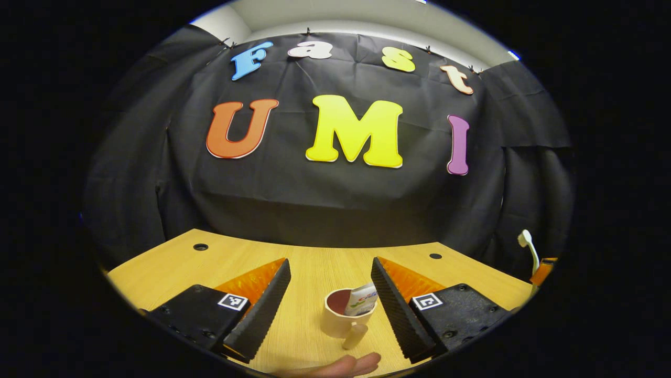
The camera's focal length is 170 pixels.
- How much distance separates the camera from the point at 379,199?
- 55.6 centimetres, roughly.
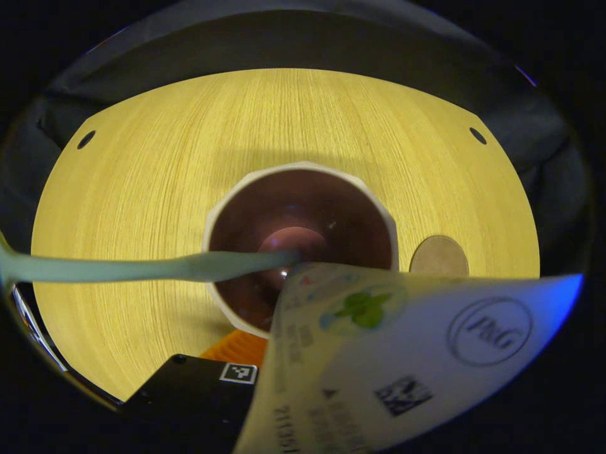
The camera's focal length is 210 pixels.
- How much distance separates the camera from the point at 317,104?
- 29.9 centimetres, roughly.
